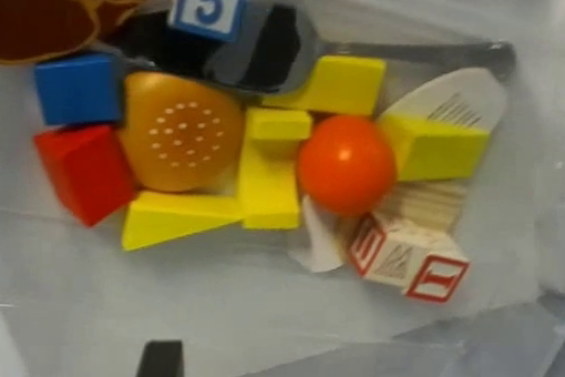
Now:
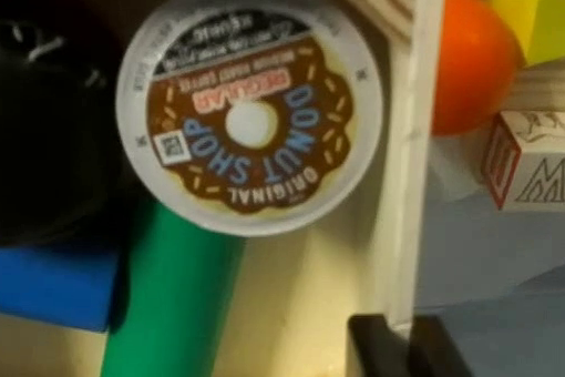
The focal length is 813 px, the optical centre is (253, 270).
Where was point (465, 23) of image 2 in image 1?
[370, 141]
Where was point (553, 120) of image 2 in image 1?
[401, 222]
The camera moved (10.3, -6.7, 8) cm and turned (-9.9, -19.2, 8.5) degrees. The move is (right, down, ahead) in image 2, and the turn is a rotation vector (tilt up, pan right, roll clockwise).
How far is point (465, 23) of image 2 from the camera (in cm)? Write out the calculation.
In image 1: (370, 141)
Lens distortion: small
Corrected for the turn = (370, 141) rotated by (9.9, 19.2, -8.5) degrees = (651, -75)
Shift in x = 651 − 465 = 186 px
Pixels from centre = 651 − 253 = 398 px
Depth = (focal length × move right − pixels from centre × move ahead) / shift = (813 × 10.3 − 398 × 8) / 186 = (8373.9 − 3184) / 186 = 5189.9 / 186 = 27.9 cm
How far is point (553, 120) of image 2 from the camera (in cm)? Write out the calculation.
In image 1: (401, 222)
Lens distortion: small
Corrected for the turn = (401, 222) rotated by (9.9, 19.2, -8.5) degrees = (700, 14)
Shift in x = 700 − 553 = 147 px
Pixels from centre = 700 − 253 = 447 px
Depth = (focal length × move right − pixels from centre × move ahead) / shift = (813 × 10.3 − 447 × 8) / 147 = (8373.9 − 3576) / 147 = 4797.9 / 147 = 32.6 cm
